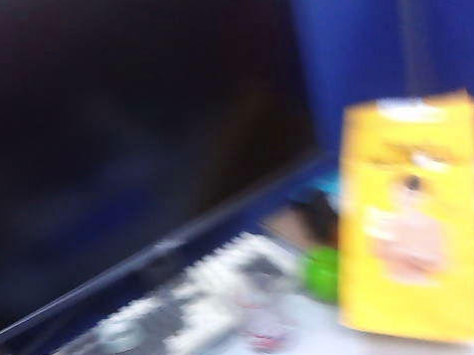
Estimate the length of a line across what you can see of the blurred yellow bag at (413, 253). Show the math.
Real span: about 29.0 cm
Edge pixels: (411, 338), (418, 99)
Span in the image = sqrt((418 - 411)^2 + (338 - 99)^2) = 239 px
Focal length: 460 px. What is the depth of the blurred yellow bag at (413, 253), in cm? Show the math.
Distance from the camera = focal length * real span / span in the image = 460 * 29.0 / 239 = 55.8 cm
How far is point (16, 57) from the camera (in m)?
0.479
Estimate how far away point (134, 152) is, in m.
0.576
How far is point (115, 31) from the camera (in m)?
0.518
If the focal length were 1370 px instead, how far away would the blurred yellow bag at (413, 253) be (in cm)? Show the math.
Distance from the camera = focal length * real span / span in the image = 1370 * 29.0 / 239 = 166.2 cm
